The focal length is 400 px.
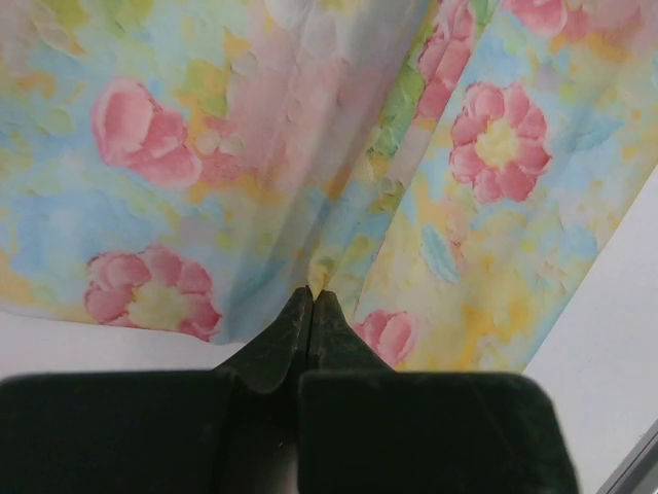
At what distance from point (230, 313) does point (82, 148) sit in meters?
0.08

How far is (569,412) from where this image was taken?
233 mm

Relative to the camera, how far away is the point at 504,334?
0.19 m

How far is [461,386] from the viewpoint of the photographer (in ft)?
0.11

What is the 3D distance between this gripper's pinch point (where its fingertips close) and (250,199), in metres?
0.05

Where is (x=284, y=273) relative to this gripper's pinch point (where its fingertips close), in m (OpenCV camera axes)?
(-0.014, -0.008, 0.019)

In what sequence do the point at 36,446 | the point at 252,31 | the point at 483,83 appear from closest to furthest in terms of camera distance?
the point at 36,446
the point at 252,31
the point at 483,83

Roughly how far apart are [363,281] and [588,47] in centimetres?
13.3

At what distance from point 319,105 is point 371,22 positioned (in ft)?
0.11

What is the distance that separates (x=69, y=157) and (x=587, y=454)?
12.37 inches

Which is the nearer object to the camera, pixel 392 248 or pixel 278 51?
pixel 278 51

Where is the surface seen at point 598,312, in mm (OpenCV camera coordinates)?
(145, 32, 216)

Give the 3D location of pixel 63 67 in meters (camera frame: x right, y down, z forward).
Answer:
(-0.090, -0.062, 0.134)

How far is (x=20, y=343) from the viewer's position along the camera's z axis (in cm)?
16.8

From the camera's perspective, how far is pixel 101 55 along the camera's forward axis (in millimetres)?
135

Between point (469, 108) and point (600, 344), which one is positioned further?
point (600, 344)

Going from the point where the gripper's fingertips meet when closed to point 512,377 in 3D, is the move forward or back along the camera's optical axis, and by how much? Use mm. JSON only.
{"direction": "back", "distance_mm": 115}

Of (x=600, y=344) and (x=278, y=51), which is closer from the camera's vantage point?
(x=278, y=51)

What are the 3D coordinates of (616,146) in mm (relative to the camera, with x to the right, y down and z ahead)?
(126, -47, 176)

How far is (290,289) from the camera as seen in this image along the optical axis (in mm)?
170

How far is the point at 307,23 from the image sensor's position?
142mm

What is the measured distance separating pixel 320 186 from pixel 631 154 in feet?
0.46

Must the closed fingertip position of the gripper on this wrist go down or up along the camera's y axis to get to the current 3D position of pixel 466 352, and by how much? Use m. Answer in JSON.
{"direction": "down", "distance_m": 0.031}

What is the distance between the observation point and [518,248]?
182 millimetres

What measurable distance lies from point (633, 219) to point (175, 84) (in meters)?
0.22

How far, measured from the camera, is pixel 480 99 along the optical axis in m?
0.16

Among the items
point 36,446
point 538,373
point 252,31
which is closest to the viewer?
point 36,446
